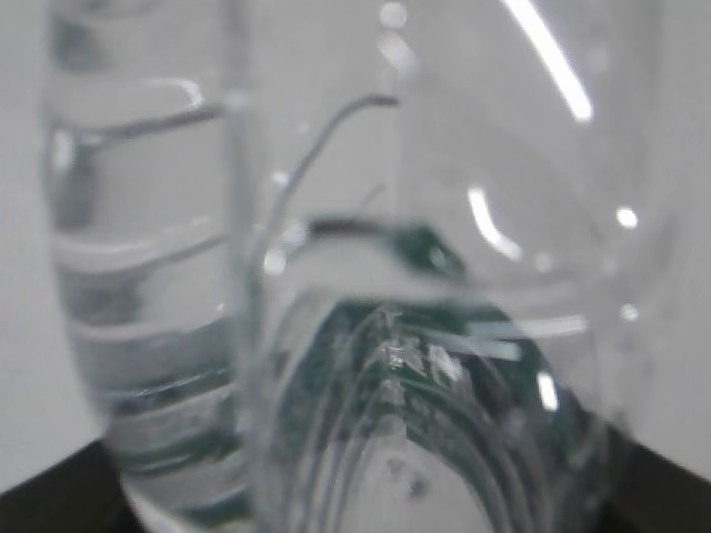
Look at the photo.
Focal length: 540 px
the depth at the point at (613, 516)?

about 6.3 cm

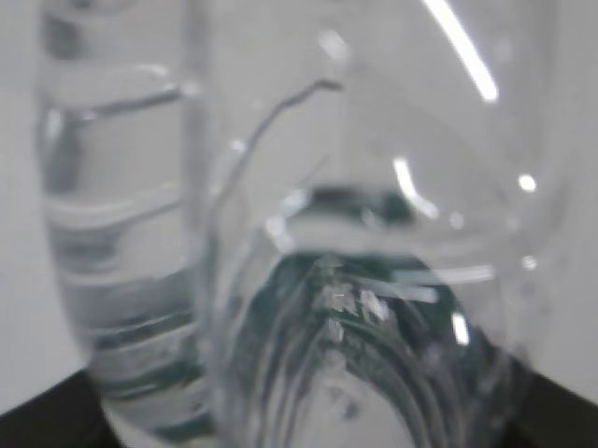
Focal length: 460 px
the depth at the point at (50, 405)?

about 6.9 cm

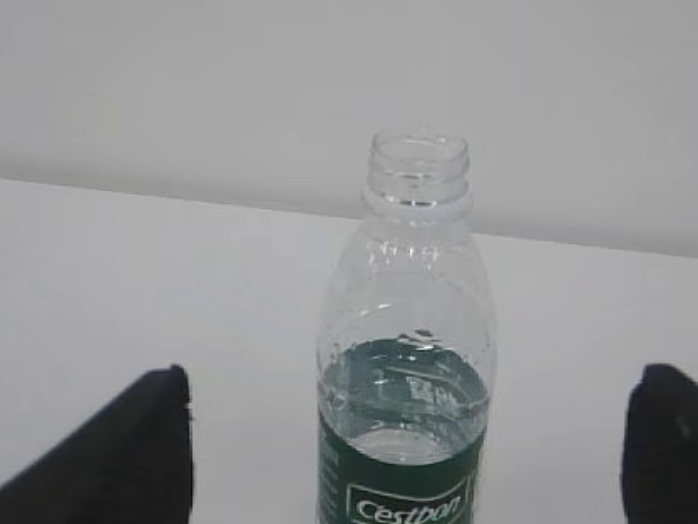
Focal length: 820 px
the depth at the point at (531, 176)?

about 52.1 cm

